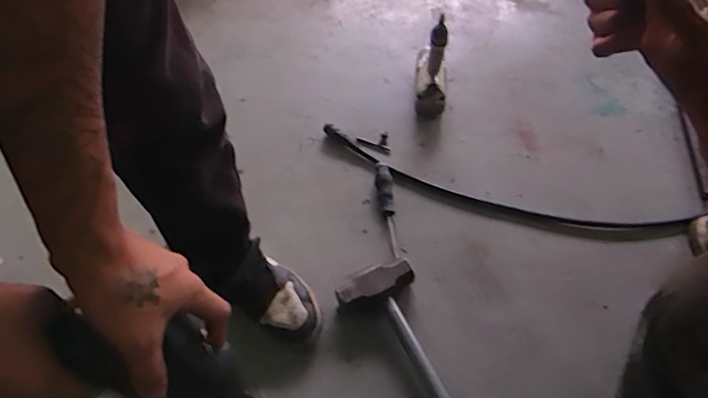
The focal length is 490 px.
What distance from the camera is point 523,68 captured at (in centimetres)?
115.6

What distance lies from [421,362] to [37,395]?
0.545 meters

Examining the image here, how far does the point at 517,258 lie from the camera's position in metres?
0.865

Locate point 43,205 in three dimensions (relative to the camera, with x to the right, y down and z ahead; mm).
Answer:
(-182, 4, 288)

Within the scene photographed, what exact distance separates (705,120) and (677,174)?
27.90 inches

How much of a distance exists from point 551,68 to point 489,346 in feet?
2.267

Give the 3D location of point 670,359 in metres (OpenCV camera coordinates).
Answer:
(0.261, 0.133, 0.405)

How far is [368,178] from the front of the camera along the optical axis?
96.4cm

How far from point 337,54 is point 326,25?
109 millimetres

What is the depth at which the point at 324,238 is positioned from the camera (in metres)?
0.894

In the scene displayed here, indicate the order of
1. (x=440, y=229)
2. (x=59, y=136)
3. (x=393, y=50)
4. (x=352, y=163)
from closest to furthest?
(x=59, y=136) → (x=440, y=229) → (x=352, y=163) → (x=393, y=50)

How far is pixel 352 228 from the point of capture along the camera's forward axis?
0.922 m

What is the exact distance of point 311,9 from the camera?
4.183 ft

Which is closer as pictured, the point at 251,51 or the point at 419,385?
the point at 419,385

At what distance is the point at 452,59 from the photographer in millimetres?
1175

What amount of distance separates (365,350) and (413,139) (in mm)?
446

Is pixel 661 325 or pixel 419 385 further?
pixel 419 385

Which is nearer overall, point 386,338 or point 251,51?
point 386,338

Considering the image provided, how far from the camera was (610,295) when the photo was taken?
0.817 m

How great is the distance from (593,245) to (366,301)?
1.408 feet

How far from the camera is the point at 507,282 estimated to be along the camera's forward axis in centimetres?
83.7

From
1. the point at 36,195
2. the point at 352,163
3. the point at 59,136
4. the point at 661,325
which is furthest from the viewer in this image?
the point at 352,163

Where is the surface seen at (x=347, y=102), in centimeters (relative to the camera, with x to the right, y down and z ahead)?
(-1.4, -21.5, 109.7)
